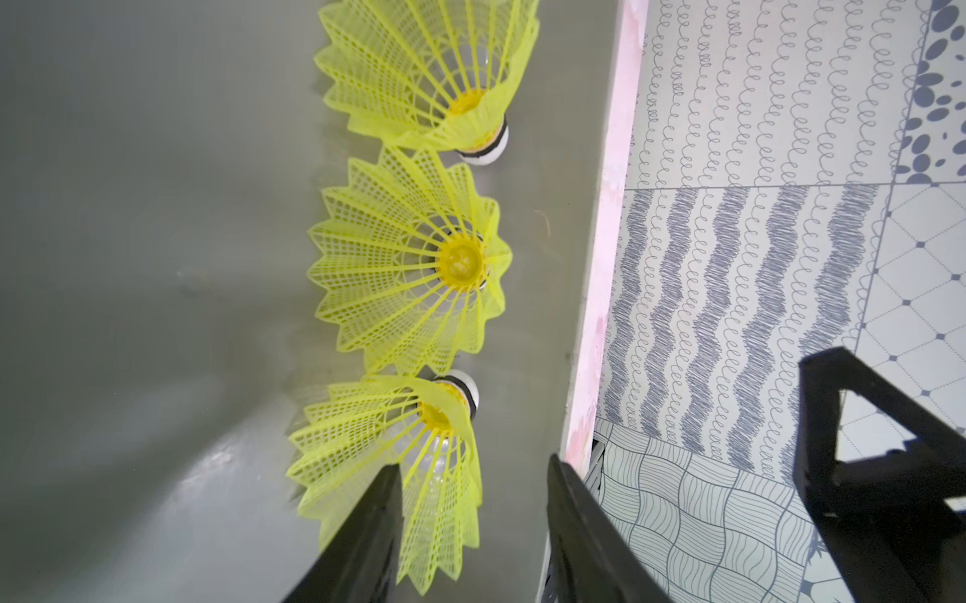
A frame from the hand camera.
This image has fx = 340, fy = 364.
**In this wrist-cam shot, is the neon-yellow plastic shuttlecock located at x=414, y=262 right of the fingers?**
no

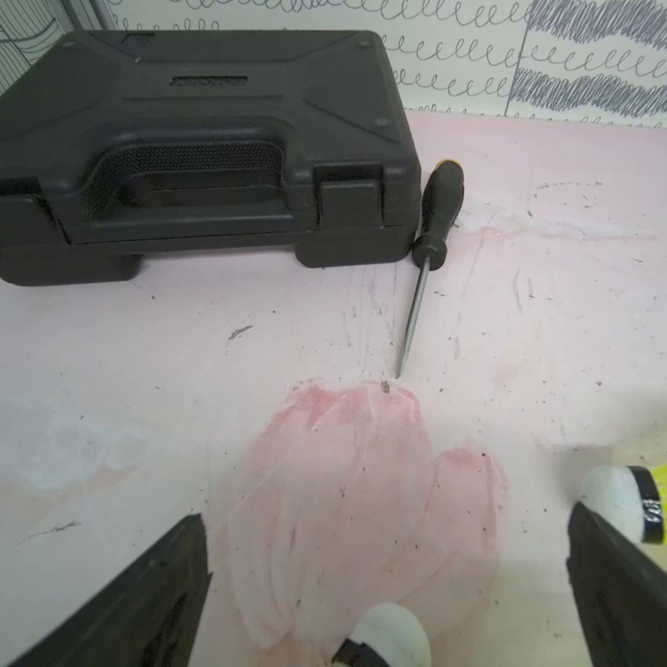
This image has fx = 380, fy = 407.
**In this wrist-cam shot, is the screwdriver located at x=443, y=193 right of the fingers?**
yes

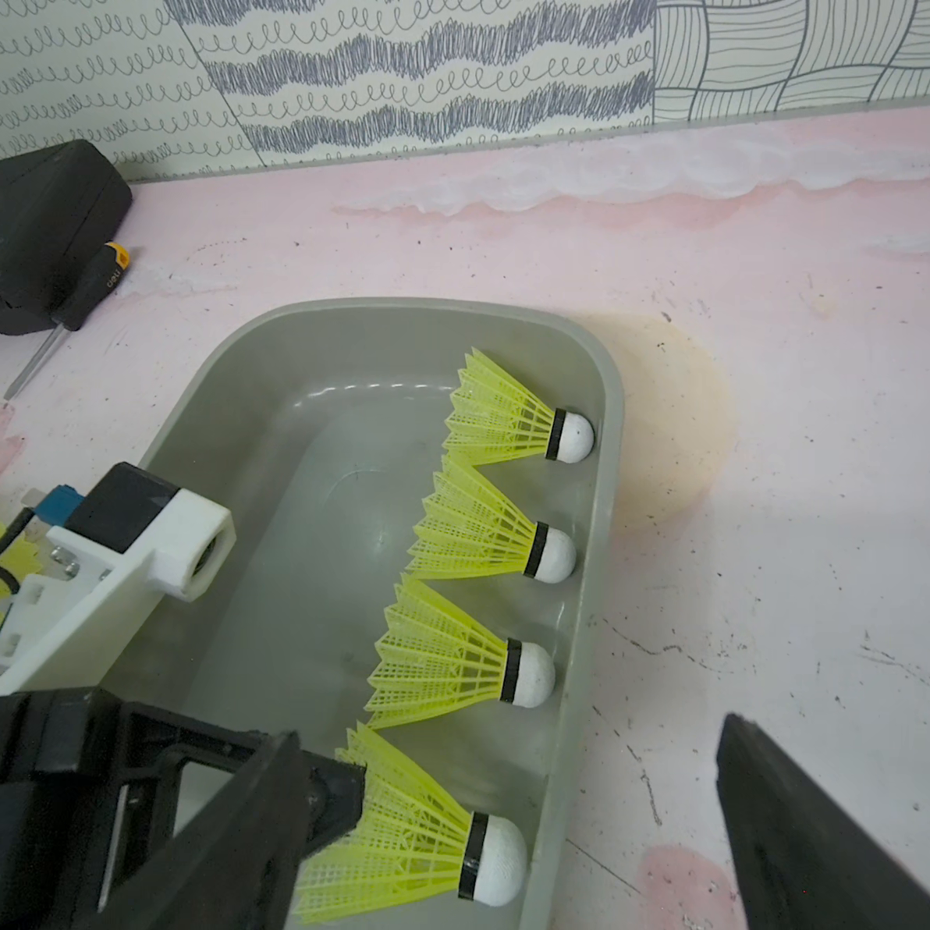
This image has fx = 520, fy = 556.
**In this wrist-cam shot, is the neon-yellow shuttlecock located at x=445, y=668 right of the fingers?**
no

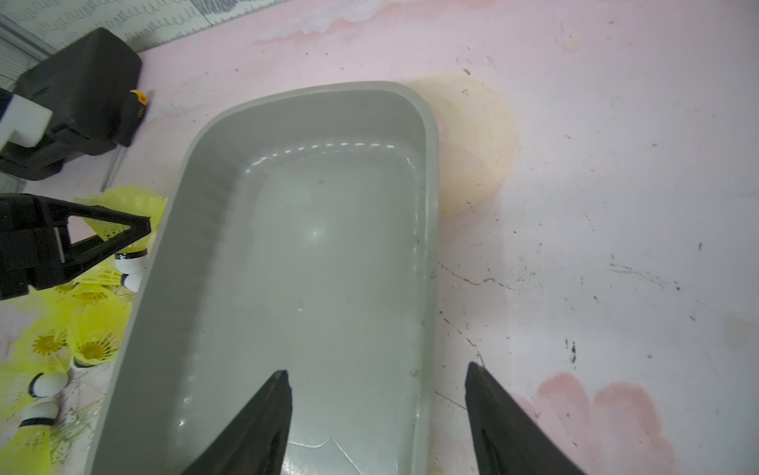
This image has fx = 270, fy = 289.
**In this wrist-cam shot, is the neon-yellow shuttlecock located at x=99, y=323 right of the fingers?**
no

